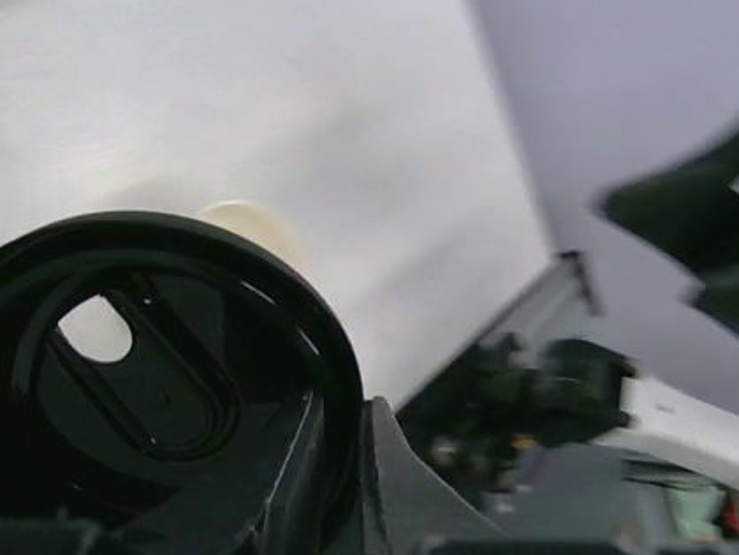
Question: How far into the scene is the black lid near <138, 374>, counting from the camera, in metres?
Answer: 0.151 m

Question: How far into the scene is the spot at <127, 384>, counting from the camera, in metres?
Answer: 0.152 m

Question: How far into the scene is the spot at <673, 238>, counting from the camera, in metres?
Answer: 0.374 m

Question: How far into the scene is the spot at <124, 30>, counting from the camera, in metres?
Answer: 0.465 m

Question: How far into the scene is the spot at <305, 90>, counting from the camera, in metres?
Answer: 0.586 m

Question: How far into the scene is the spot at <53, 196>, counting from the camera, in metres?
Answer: 0.408 m

